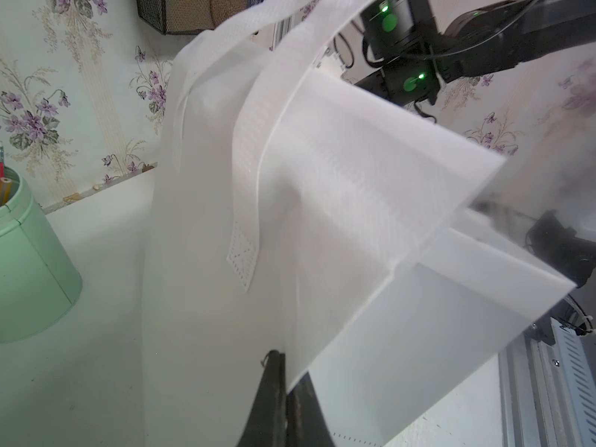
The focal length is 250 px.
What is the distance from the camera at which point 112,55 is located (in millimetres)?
429

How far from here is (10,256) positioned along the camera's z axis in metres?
0.222

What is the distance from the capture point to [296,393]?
72 millimetres

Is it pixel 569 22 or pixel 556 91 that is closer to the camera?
pixel 569 22

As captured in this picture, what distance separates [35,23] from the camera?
335 mm

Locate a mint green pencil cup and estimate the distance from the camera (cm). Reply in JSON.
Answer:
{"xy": [0, 263], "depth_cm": 21.7}

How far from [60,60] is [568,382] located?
35.10 inches

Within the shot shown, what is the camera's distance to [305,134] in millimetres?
90

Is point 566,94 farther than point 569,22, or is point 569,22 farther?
point 566,94

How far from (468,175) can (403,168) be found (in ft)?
0.050

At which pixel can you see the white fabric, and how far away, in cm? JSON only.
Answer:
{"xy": [321, 194], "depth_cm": 7.6}

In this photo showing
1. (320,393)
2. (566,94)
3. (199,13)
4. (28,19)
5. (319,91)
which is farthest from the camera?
(566,94)

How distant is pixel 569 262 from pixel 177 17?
0.706 m

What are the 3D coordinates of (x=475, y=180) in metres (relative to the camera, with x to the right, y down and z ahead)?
(0.044, -0.010, 0.064)

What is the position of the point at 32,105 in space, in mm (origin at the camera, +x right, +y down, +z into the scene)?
(-405, -169, 363)

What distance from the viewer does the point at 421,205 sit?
0.065m

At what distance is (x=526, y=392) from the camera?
36.4 cm

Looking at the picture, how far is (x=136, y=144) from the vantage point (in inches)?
20.86

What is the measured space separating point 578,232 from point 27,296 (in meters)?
0.712
